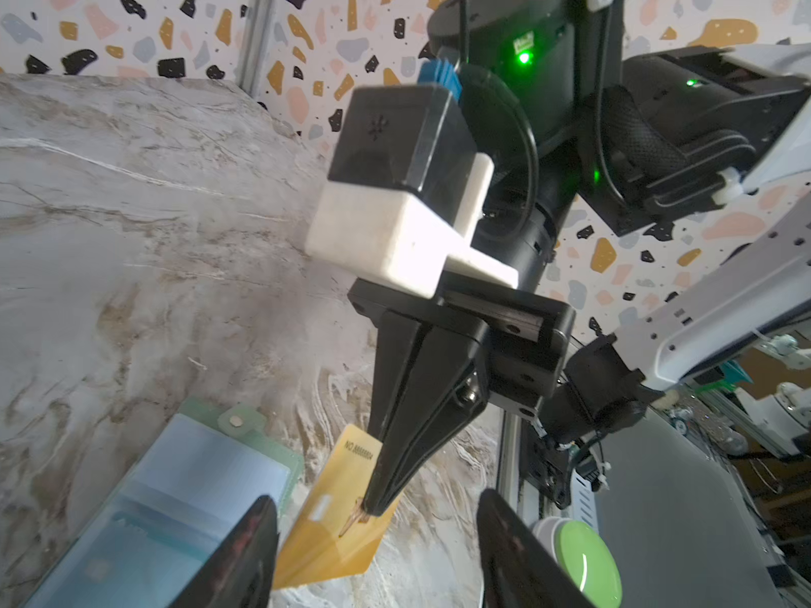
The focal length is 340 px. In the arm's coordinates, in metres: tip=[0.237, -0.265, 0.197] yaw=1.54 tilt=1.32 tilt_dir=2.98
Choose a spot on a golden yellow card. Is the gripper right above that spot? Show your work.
Golden yellow card: at (333, 541)
Spot straight below the gripper: (315, 564)
Error right in the picture ≈ 0.007 m
Error up in the picture ≈ 0.008 m
Picture right, in the arm's axes = (cos(yaw), sin(yaw)) = (cos(1.54), sin(1.54)) = (0.031, 1.000)
Picture up, in the arm's axes = (-sin(yaw), cos(yaw)) = (-1.000, 0.031)
Move = error right × picture right + error up × picture up = 0.007 × (0.031, 1.000) + 0.008 × (-1.000, 0.031) = (-0.008, 0.007) m
New position = tip + move = (0.237, -0.265) + (-0.008, 0.007) = (0.229, -0.258) m
Distance to move = √((-0.008)² + 0.007²) = 0.011 m
Lined up (within 0.02 m)? 0.011 < 0.02, so yes
